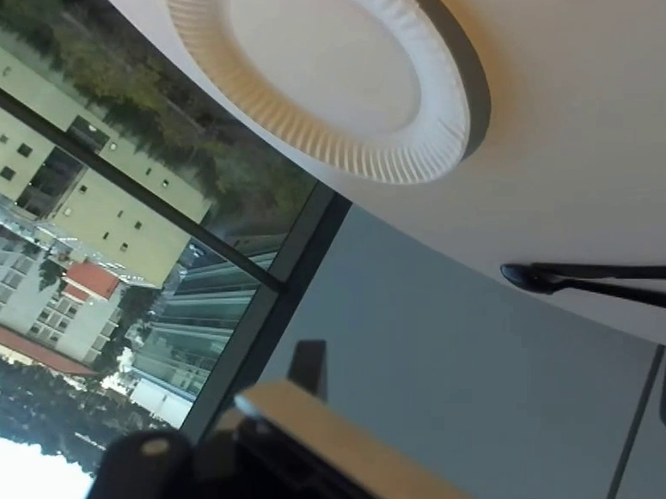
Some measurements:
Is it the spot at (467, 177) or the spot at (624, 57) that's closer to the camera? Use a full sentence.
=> Checking the spot at (467, 177) against the spot at (624, 57), the one with less depth is the spot at (624, 57).
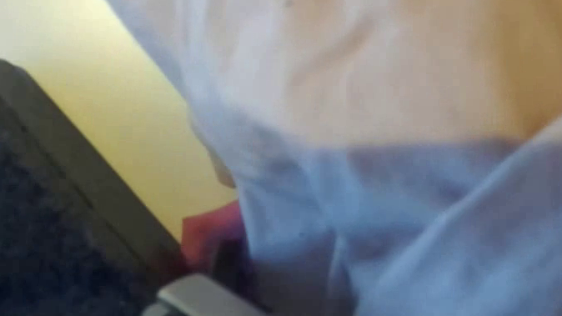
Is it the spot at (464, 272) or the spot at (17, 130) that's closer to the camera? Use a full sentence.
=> Checking the spot at (464, 272) against the spot at (17, 130), the one with less depth is the spot at (464, 272).
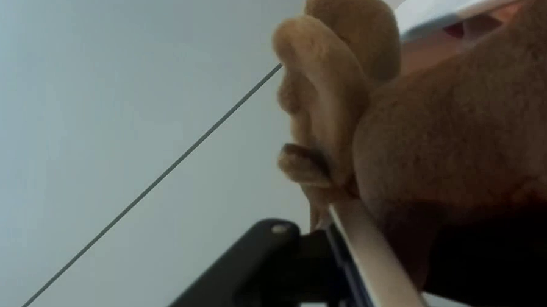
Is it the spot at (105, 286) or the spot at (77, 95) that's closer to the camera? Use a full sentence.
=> Checking the spot at (105, 286) against the spot at (77, 95), the one with less depth is the spot at (105, 286).
